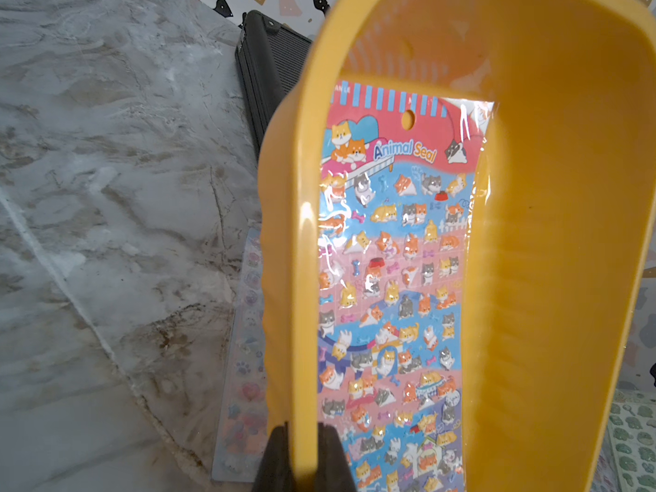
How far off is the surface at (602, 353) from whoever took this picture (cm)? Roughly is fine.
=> 15 cm
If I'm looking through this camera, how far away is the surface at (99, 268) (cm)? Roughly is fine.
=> 20 cm
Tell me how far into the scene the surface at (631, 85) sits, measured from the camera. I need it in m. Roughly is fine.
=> 0.13 m
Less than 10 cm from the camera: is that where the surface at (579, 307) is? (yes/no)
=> no
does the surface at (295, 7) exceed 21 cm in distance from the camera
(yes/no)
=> yes
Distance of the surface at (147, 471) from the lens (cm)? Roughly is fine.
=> 16 cm
